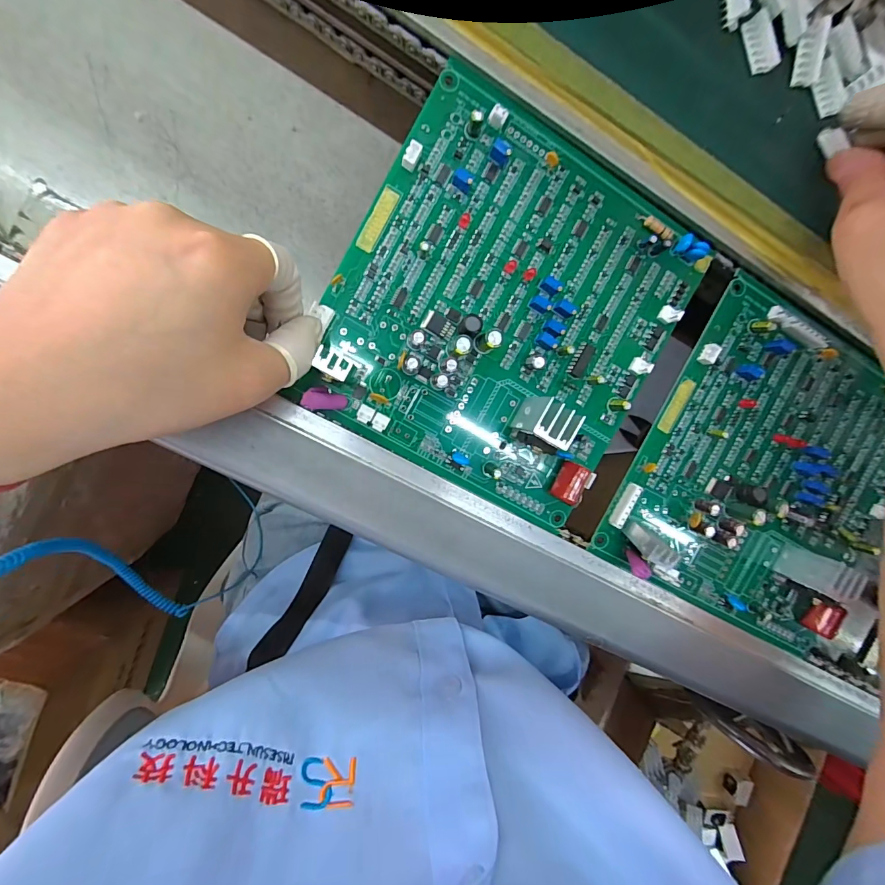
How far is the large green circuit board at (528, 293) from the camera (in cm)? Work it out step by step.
Opposite edges: (578, 147), (410, 461)
Actual size ≈ 18.9 cm
Size in pixels = √((578 - 410)² + (461 - 147)²) = 356 px
Focal length ≈ 420 px
Depth = focal length · actual size / size in pixels = 420 · 18.9 / 356 = 22.3 cm
